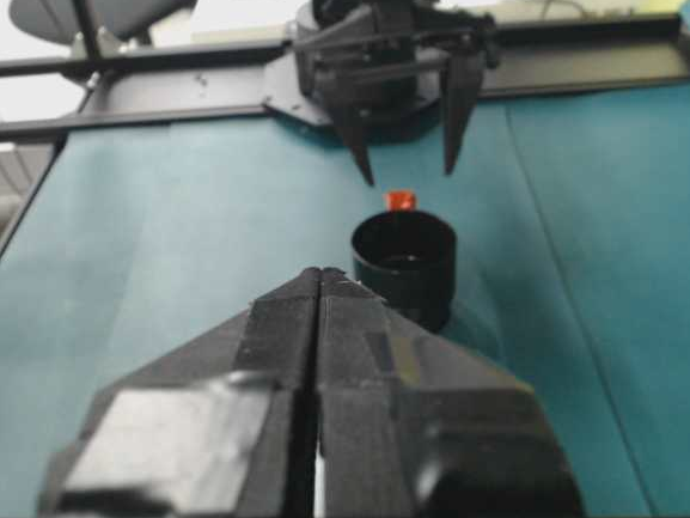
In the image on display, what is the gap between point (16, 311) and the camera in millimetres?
585

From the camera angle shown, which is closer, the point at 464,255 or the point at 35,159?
the point at 464,255

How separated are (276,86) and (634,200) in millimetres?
419

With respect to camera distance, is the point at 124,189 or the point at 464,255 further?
the point at 124,189

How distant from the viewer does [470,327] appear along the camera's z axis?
531 mm

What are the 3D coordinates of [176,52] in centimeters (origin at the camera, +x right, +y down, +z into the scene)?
(-21.7, -26.7, 97.5)

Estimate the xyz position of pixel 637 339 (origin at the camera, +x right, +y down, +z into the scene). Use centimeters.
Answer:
(20.1, 5.5, 50.7)

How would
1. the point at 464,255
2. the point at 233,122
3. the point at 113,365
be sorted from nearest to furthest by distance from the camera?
the point at 113,365 → the point at 464,255 → the point at 233,122

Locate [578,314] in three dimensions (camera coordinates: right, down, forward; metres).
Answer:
(0.167, 0.039, 0.533)

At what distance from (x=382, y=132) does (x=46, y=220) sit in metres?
0.339

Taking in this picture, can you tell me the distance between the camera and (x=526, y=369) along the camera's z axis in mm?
492

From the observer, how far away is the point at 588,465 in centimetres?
42.5

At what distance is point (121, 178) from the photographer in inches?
29.26

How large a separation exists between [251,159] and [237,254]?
16.0 cm

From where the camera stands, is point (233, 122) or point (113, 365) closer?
point (113, 365)

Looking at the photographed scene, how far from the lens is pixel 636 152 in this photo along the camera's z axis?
0.709 metres

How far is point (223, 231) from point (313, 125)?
0.612 ft

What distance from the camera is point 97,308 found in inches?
22.92

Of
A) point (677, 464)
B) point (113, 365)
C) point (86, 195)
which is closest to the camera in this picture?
point (677, 464)

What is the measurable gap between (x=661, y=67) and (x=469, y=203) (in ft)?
1.206

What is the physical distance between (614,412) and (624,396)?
1.5 cm

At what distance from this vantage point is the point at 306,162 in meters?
0.743

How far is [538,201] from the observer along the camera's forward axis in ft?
2.144
